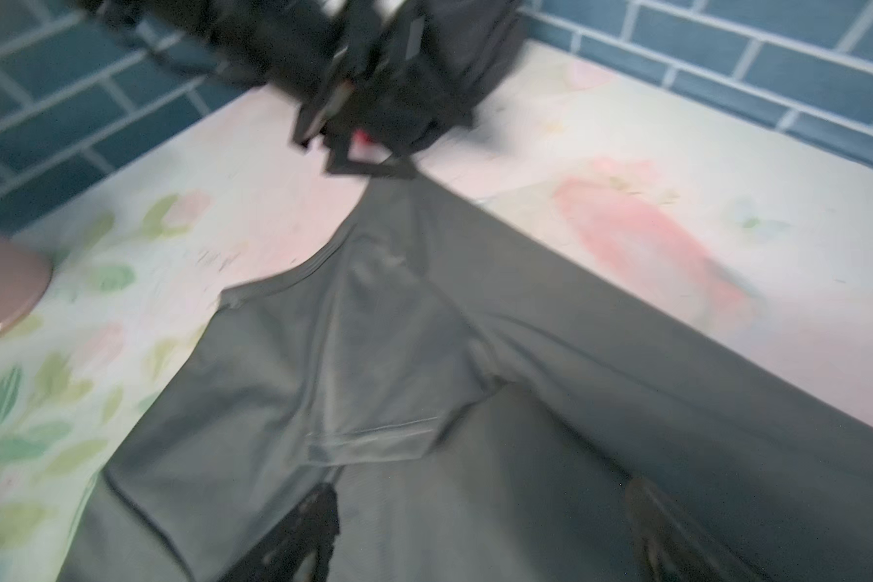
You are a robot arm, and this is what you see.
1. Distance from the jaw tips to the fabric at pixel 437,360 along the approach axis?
approx. 13.1 centimetres
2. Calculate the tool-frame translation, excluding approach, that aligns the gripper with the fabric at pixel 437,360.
left by 2.5 centimetres, down by 5.0 centimetres
